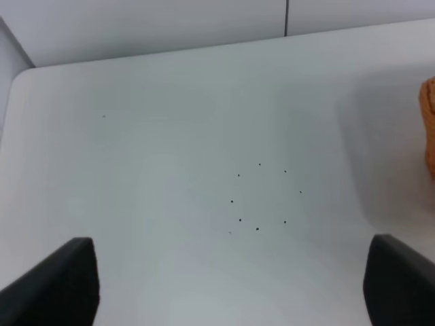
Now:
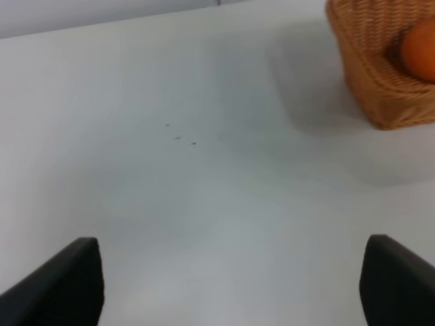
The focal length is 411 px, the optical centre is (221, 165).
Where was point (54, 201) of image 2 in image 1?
[116, 291]
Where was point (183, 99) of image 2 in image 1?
[244, 169]
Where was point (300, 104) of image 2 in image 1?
[372, 189]
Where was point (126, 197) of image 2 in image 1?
[188, 294]
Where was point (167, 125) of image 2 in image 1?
[228, 203]
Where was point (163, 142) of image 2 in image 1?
[224, 226]
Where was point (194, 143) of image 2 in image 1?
[256, 230]
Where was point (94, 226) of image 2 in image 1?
out of view
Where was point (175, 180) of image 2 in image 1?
[237, 277]
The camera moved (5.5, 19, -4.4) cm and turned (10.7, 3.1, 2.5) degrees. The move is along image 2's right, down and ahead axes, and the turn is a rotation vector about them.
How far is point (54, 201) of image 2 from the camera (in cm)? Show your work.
Same point in image 1: (116, 291)
Lens distortion: small
Corrected for the turn = (116, 291) rotated by (-10.7, -3.1, -2.5) degrees = (90, 390)
Parallax in y = 390 - 201 = 189 px
Pixels from centre = 390 - 165 = 225 px
Depth = (focal length * move down - pixels from centre * move ahead) / parallax = (411 * 19 - 225 * (-4.4)) / 189 = (7809 - (-990)) / 189 = 8799 / 189 = 46.6 cm
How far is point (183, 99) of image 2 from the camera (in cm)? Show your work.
Same point in image 1: (244, 169)
Lens distortion: small
Corrected for the turn = (244, 169) rotated by (-10.7, -3.1, -2.5) degrees = (224, 246)
Parallax in y = 246 - 99 = 147 px
Pixels from centre = 246 - 165 = 81 px
Depth = (focal length * move down - pixels from centre * move ahead) / parallax = (411 * 19 - 81 * (-4.4)) / 147 = (7809 - (-356.4)) / 147 = 8165.4 / 147 = 55.5 cm
